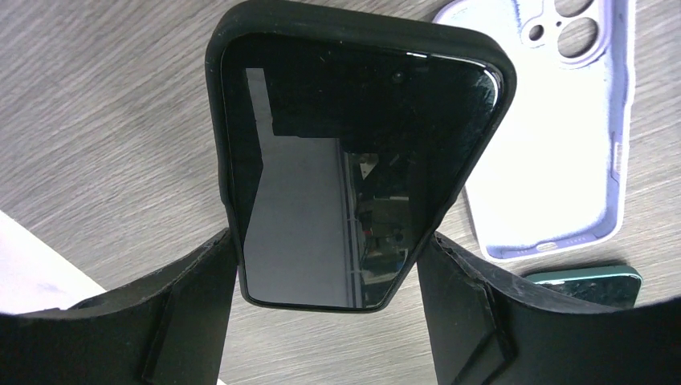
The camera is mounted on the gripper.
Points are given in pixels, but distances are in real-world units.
distance from pixel <401, 169> to pixel <340, 340> is roughly 0.23 meters
Of pixel <401, 169> and pixel <282, 330>, the more distant from the viewpoint is pixel <282, 330>.
The z-distance from the camera to pixel <562, 277> is 0.22 meters.
In this image, the depth of pixel <156, 352> is roughly 0.07 meters.
Pixel <562, 277> and pixel <503, 84> sit about 0.19 meters from each other.
A straight line from pixel <156, 352> to pixel <272, 69> would be 0.07 meters long.
